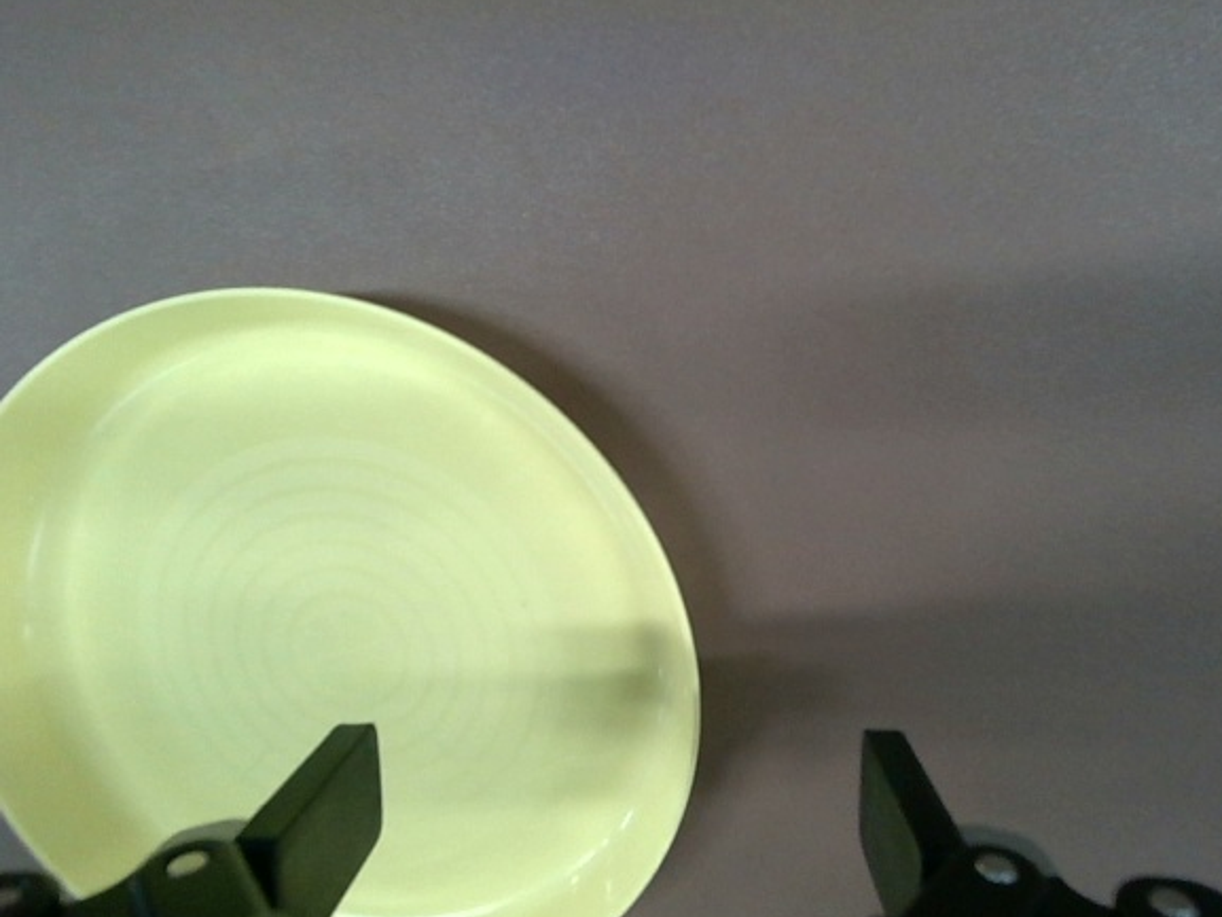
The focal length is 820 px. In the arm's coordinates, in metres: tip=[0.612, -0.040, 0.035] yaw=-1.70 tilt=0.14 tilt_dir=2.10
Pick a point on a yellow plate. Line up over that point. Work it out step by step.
Yellow plate: at (293, 517)
Spot straight below the gripper: (649, 681)
Error right in the picture: about -0.087 m
Error up in the picture: about 0.037 m
Picture right, in the arm's axes = (cos(yaw), sin(yaw)) = (cos(-1.70), sin(-1.70)) = (-0.129, -0.992)
Picture up, in the arm's axes = (-sin(yaw), cos(yaw)) = (0.992, -0.129)
Move = error right * picture right + error up * picture up = -0.087 * (-0.129, -0.992) + 0.037 * (0.992, -0.129) = (0.048, 0.082) m
New position = tip + move = (0.612, -0.040) + (0.048, 0.082) = (0.660, 0.042) m
Distance to move = sqrt(0.048^2 + 0.082^2) = 0.095 m
Lined up before the move (within 0.02 m)? 0.095 >= 0.02, so no
